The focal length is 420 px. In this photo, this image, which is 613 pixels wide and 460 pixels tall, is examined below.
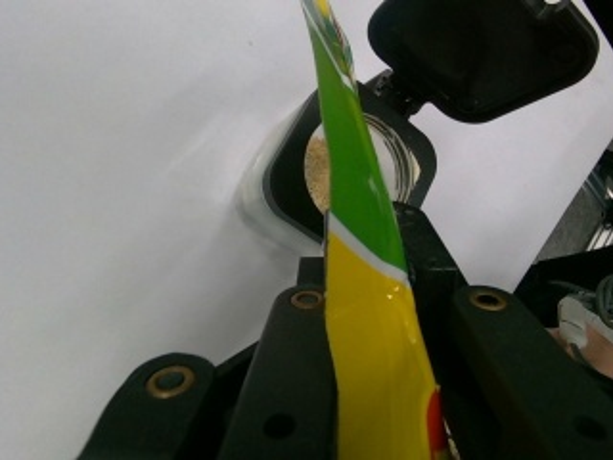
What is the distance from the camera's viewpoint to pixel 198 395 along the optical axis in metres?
0.060

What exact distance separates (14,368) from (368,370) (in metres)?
0.221

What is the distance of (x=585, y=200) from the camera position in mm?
1320

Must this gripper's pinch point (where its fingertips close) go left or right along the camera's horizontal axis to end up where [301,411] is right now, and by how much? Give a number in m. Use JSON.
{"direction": "left", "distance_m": 0.017}

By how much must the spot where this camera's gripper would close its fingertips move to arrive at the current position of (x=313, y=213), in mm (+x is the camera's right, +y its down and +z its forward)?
(-13, -9, 73)

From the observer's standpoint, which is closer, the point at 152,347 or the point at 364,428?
the point at 364,428

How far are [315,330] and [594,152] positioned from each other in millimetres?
413

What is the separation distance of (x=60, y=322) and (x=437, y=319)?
20.9 centimetres

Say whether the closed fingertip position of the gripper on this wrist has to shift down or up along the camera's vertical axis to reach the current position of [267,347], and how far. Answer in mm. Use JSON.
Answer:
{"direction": "down", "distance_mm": 17}

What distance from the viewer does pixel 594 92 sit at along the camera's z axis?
37.4 cm

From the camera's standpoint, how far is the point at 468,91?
183mm

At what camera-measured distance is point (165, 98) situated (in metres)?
0.243

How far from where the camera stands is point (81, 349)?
0.224 m

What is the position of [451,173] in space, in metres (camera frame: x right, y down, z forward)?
(0.111, -0.043, 0.314)

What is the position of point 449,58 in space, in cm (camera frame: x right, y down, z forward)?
(6.1, -7.3, 17.3)

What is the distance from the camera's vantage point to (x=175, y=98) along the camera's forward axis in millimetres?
245

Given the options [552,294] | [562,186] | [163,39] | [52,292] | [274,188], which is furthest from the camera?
[552,294]

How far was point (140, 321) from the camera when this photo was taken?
0.770ft

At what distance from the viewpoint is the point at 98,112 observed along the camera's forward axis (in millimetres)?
230

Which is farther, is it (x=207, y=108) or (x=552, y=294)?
(x=552, y=294)

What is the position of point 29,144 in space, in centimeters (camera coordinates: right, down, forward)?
(-14.1, -4.4, 21.9)

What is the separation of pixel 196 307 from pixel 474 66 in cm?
19.1

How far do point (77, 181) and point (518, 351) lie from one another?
0.229 m

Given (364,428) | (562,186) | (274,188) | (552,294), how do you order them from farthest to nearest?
(552,294) > (562,186) > (274,188) > (364,428)

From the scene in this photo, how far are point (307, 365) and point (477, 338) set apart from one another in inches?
1.09

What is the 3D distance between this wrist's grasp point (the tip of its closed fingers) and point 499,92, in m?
0.112

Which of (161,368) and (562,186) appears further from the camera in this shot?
(562,186)
